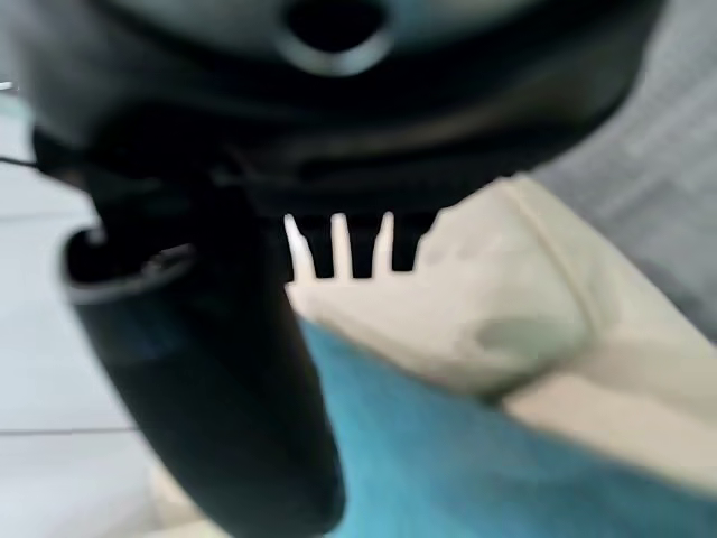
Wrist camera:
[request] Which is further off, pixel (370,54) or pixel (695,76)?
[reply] Looks like pixel (695,76).
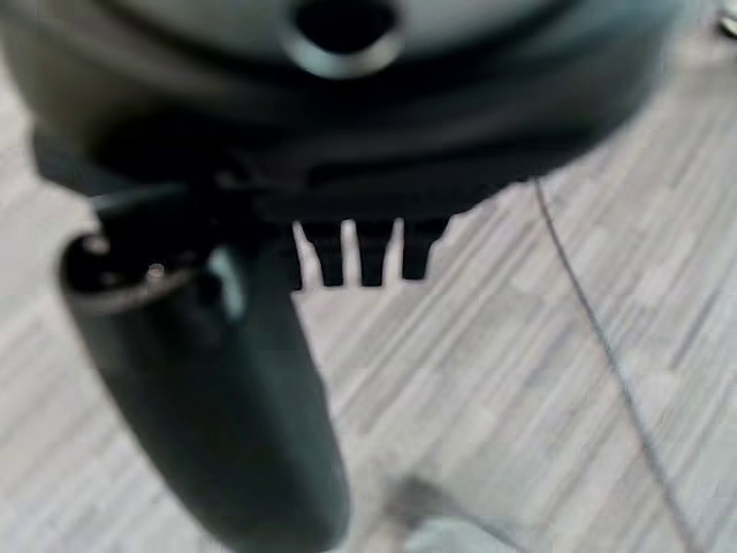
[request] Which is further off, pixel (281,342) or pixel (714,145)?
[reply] Looks like pixel (714,145).
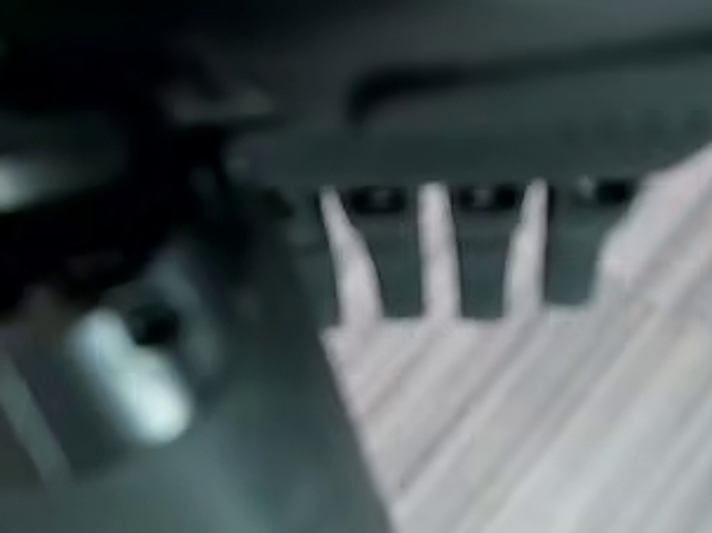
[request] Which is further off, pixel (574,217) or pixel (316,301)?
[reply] Looks like pixel (316,301).
